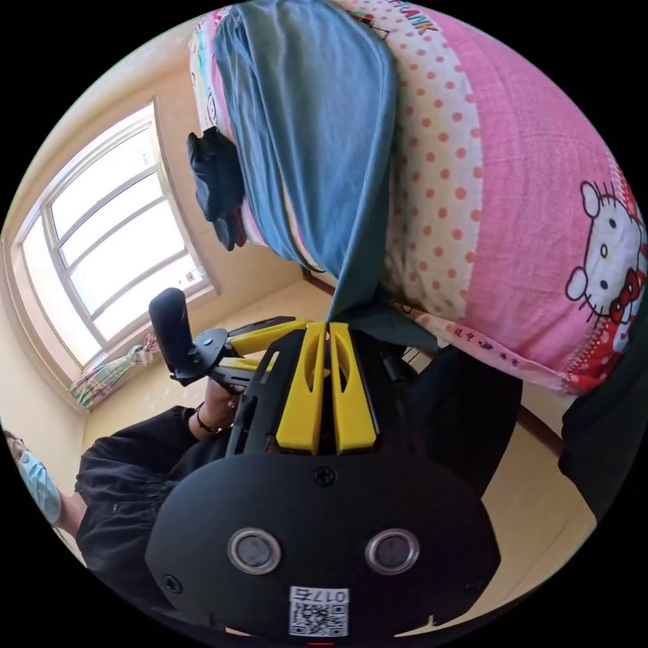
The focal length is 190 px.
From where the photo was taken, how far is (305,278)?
5.808ft

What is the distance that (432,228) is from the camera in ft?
0.354

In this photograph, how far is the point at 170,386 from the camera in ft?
3.511

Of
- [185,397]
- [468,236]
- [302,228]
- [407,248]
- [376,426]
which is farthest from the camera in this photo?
[185,397]

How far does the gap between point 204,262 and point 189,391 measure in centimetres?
93.6

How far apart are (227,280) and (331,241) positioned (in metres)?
1.455

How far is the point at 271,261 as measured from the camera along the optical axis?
151.2 centimetres

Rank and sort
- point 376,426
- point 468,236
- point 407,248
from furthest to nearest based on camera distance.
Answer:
point 407,248 > point 468,236 > point 376,426

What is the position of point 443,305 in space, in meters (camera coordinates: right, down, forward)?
(0.092, -0.021, 0.130)

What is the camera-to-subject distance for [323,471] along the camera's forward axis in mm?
47

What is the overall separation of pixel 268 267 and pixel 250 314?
437 millimetres

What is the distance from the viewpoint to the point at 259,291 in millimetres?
1606

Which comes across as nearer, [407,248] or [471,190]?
[471,190]

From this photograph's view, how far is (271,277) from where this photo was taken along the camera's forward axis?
1.600 meters

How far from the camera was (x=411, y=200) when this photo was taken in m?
0.111

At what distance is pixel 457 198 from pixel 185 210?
153.2 centimetres

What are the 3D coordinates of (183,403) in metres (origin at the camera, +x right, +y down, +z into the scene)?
(-0.916, 0.461, 0.962)

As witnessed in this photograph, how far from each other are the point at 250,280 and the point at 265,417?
163.5 centimetres

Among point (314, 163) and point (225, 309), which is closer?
point (314, 163)

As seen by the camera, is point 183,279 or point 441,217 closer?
point 441,217

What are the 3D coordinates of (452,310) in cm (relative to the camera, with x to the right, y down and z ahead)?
(9.7, -1.7, 12.5)

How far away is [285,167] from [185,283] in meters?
1.592

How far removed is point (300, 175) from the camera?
0.178m
